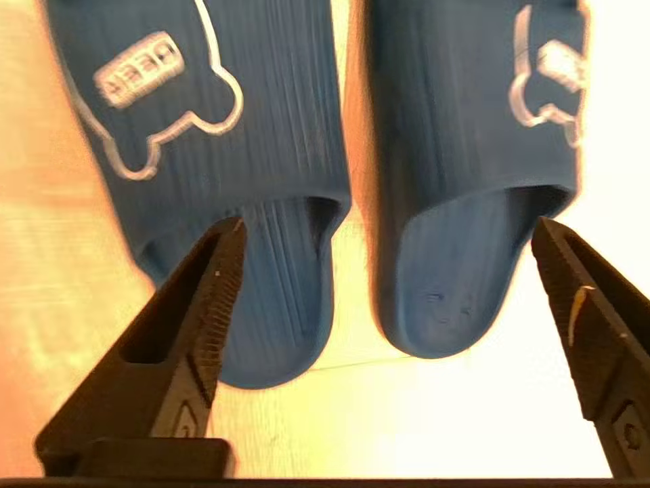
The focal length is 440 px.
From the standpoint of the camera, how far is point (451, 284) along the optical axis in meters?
0.293

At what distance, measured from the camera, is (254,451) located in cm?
32.2

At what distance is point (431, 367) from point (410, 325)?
57 mm

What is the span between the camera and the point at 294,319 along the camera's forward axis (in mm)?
280

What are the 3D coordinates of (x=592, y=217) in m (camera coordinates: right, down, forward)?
(0.202, -0.020, 0.315)

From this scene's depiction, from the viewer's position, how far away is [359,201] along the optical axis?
10.77 inches

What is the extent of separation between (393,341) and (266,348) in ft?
0.290

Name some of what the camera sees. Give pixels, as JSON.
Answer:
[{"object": "shoes", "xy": [325, 203]}]

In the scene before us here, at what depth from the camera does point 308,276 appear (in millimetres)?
272

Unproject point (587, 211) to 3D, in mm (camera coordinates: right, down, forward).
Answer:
(196, -24, 312)

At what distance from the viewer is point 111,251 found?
0.249 meters

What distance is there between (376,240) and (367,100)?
0.088 meters

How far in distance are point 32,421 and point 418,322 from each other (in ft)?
0.825

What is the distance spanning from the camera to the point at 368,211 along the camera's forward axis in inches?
10.88

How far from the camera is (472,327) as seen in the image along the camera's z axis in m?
0.311
